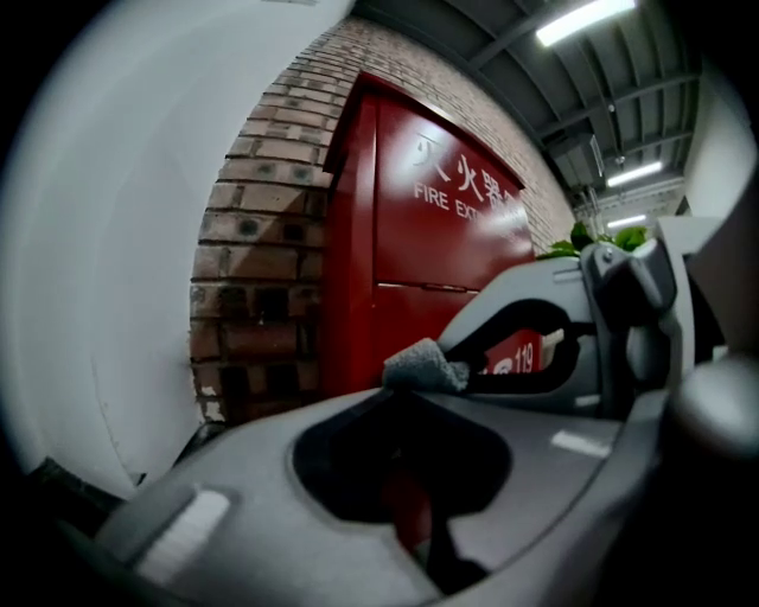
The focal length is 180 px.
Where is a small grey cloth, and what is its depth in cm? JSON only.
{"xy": [425, 365], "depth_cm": 8.6}
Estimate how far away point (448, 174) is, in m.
0.161
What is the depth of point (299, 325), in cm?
26.5
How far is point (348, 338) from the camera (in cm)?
10.9
